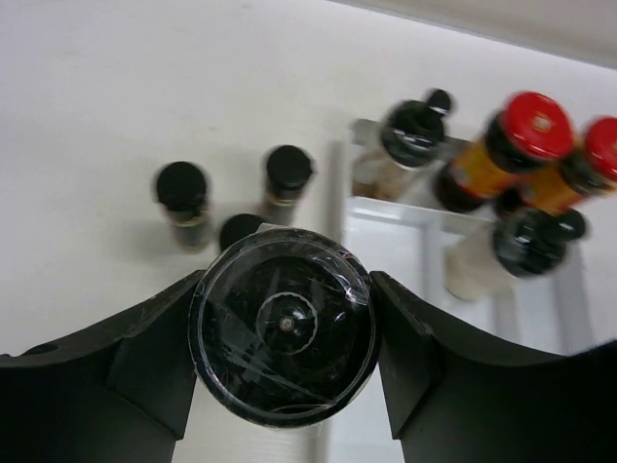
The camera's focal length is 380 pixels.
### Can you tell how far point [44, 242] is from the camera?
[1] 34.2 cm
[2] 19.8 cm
1

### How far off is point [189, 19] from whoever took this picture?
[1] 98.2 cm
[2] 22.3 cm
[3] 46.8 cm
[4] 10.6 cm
3

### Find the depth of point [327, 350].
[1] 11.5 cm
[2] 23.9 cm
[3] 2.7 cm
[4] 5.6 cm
1

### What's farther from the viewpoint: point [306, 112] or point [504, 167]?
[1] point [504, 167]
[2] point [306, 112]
2

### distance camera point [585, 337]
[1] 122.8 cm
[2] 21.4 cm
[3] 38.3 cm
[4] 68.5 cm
3

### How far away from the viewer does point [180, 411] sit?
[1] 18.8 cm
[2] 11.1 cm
2

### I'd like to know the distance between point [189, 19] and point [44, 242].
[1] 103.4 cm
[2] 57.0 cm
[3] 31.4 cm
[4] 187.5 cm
3

